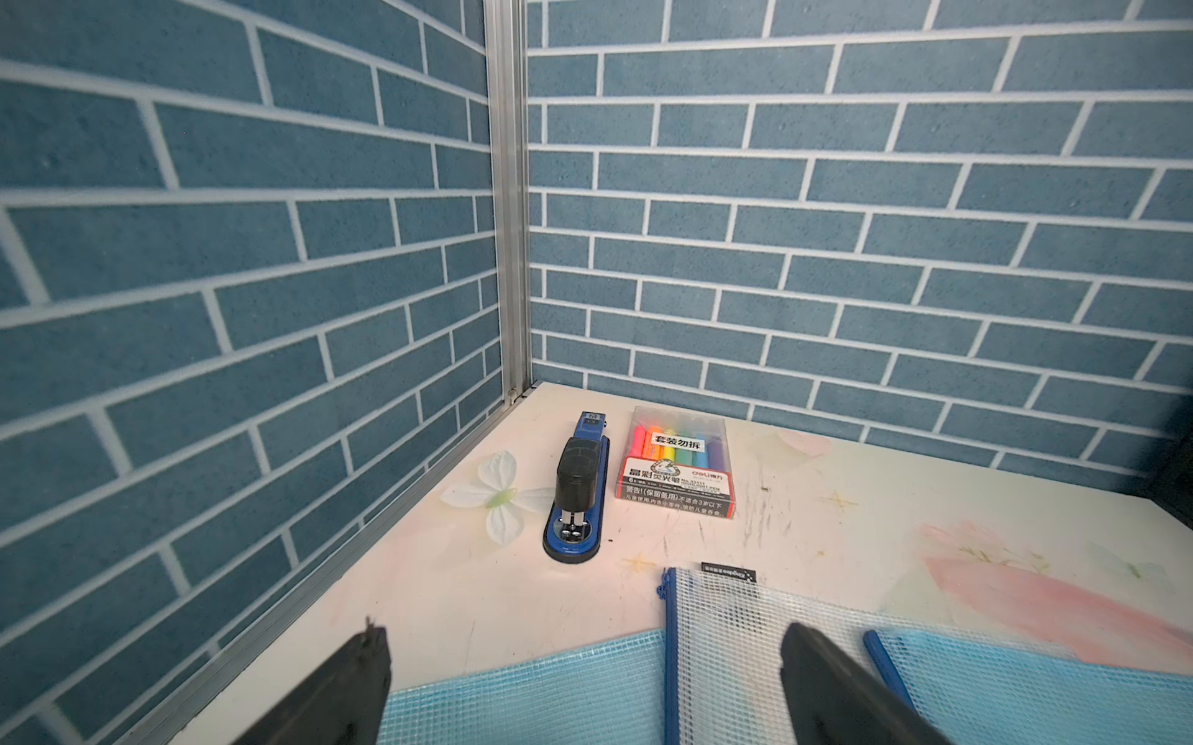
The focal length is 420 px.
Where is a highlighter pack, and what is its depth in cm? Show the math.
Position in the image: (677, 446)
Edge pixels: (624, 452), (730, 468)
Span in the image = sqrt((730 - 624)^2 + (468 - 452)^2) = 107 px
True span ≈ 9.4 cm
Distance from the camera = focal length * true span / span in the image = 420 * 9.4 / 107 = 36.9 cm
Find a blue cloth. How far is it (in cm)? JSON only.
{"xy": [991, 694], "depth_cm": 22.3}
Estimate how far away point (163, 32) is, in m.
0.190
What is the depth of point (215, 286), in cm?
22.7
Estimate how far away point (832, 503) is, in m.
0.355
